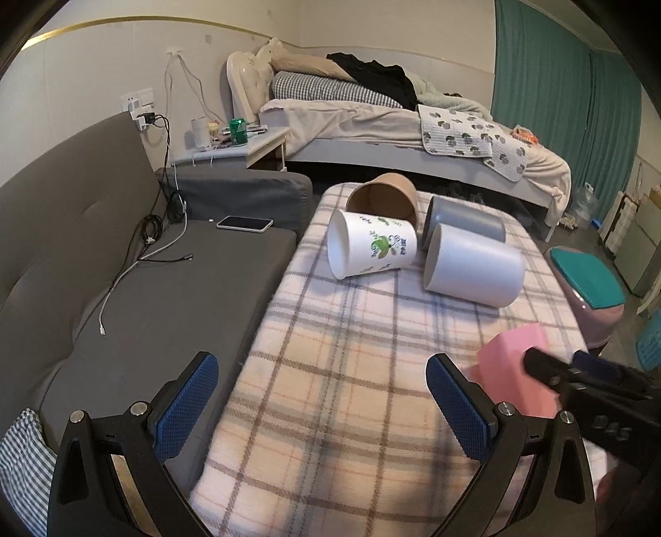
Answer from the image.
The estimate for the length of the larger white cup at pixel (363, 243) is 9.6 centimeters.
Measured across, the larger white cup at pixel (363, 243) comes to 5.8 centimeters.
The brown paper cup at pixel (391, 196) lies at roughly 28.2 centimeters from the camera.
